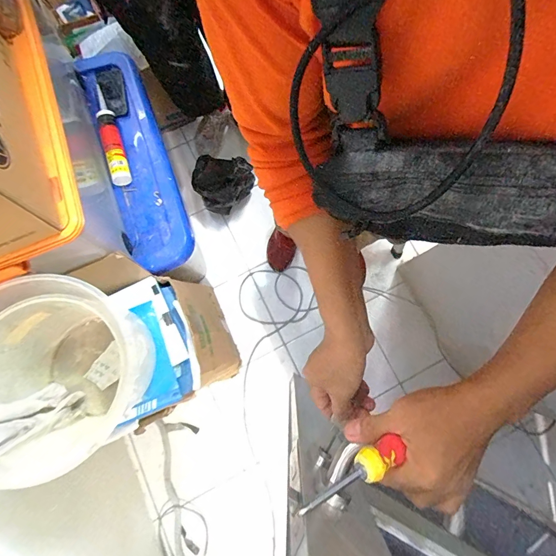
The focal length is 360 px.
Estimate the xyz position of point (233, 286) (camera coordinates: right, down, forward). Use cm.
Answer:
(-16.2, 2.2, 134.2)

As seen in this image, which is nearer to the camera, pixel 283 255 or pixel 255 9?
pixel 255 9

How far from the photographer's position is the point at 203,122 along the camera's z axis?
1.361 metres

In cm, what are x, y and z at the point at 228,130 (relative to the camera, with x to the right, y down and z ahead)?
(-19.9, -60.2, 139.9)

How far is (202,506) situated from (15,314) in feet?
3.023

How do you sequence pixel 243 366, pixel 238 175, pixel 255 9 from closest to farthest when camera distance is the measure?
pixel 255 9
pixel 238 175
pixel 243 366

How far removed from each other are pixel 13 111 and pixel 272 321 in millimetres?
957

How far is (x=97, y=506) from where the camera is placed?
1120 millimetres

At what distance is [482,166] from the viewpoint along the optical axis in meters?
0.216

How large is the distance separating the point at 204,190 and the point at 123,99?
0.378m

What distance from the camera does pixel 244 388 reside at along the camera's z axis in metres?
1.293

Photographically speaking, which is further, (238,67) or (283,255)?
(283,255)

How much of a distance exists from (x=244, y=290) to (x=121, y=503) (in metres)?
0.734

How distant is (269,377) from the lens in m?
1.302

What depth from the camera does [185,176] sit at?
1.392 m

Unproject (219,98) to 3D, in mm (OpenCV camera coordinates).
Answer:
(-220, -684, 1295)

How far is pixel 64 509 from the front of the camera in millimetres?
1049

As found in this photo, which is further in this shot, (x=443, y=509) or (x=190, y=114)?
(x=190, y=114)

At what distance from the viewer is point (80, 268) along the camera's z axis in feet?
2.499

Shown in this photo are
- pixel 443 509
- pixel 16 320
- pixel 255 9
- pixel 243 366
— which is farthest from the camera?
pixel 243 366

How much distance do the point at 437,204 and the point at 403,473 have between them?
0.250m

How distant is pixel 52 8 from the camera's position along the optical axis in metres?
1.091

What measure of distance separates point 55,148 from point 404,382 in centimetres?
118.0
